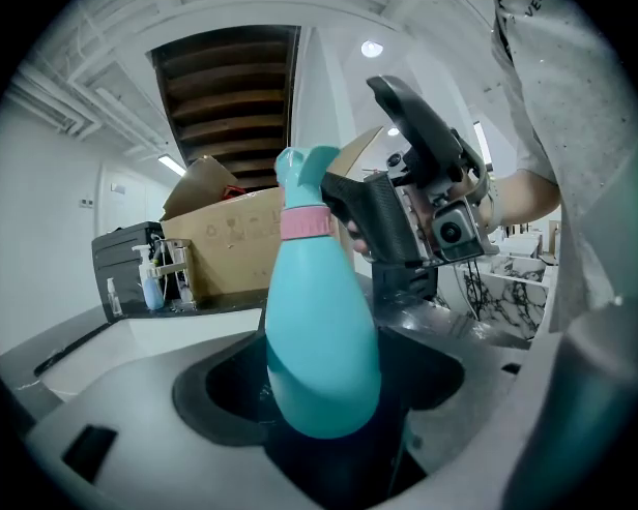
[INFO] point x=236, y=221 vs point x=331, y=329 farther: Point x=236, y=221.
[INFO] point x=322, y=299 depth: 3 inches.
[INFO] est. distance point x=343, y=200 to point x=331, y=329: 4 inches.
[INFO] depth of point x=242, y=220: 15 inches.
[INFO] point x=295, y=353 vs point x=343, y=200 farther: Point x=343, y=200.
